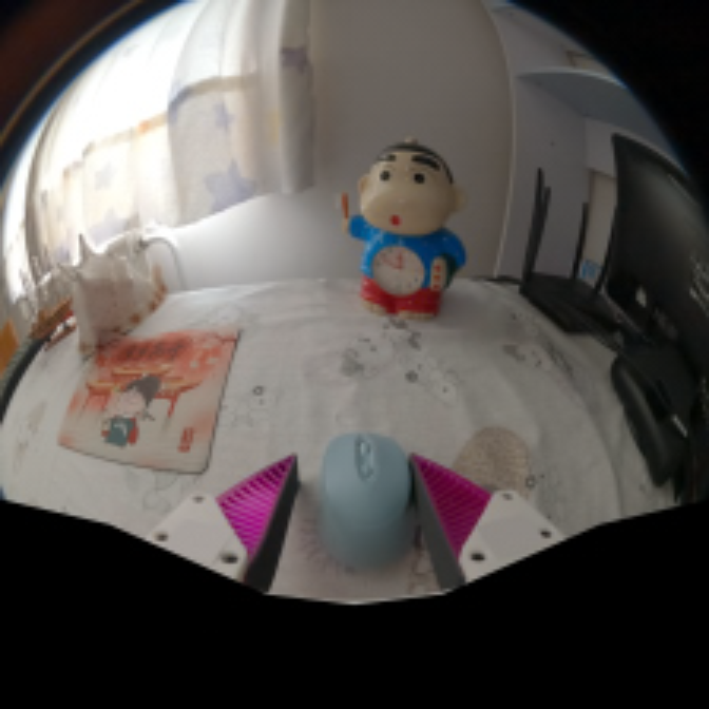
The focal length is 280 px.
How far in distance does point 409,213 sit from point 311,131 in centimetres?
35.0

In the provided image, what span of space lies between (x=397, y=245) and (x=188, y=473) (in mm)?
308

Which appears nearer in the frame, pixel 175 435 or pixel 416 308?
pixel 175 435

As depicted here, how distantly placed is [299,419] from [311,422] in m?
0.012

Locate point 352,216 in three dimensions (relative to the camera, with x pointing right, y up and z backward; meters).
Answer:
(-0.003, 0.177, -0.329)

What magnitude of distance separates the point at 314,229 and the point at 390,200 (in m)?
0.391

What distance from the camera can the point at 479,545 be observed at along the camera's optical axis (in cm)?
6.5

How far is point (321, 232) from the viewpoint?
1.958 feet

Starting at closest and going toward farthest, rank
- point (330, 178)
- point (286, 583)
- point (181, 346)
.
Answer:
point (286, 583)
point (181, 346)
point (330, 178)

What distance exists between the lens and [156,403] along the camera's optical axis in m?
0.234

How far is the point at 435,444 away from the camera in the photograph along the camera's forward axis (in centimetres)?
21.3

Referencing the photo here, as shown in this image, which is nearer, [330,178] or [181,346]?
[181,346]

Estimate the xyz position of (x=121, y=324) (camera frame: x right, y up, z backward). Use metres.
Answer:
(-0.373, 0.046, -0.320)

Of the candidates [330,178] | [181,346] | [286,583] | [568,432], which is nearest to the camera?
[286,583]

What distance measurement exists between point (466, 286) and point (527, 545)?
1.391ft

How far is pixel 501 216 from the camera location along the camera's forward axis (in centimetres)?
54.5

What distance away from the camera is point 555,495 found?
0.161m

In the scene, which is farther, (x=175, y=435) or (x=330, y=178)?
(x=330, y=178)

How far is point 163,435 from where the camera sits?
206mm

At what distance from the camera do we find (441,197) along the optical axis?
243 mm

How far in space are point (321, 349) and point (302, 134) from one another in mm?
416

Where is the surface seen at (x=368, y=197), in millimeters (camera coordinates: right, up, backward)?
(15, 166, -263)

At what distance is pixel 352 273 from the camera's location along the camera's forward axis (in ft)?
2.175
